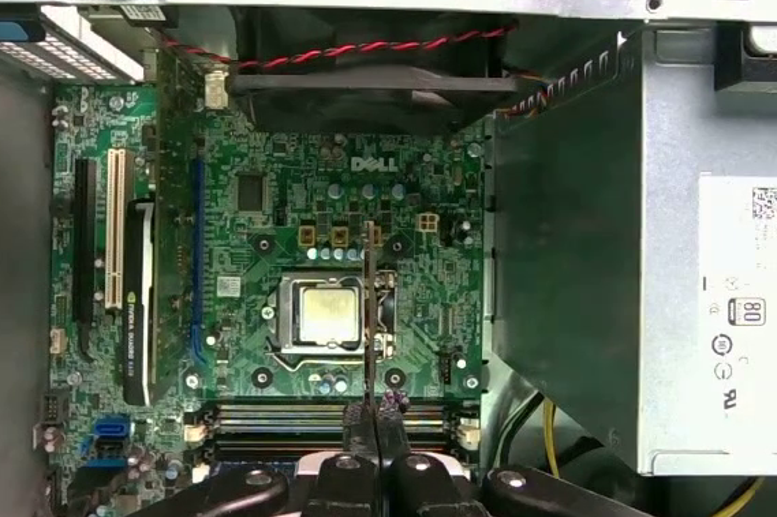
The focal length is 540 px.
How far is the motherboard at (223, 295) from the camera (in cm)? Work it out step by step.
Real size ≈ 24.3 cm
Endpoints: (53, 285), (482, 311)
Size in pixels = √((482 - 53)² + (311 - 285)²) = 430 px
Depth = focal length × real size / size in pixels = 540 × 24.3 / 430 = 30.5 cm
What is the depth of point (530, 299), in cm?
26.0
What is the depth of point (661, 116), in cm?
16.7
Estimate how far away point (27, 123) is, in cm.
28.2
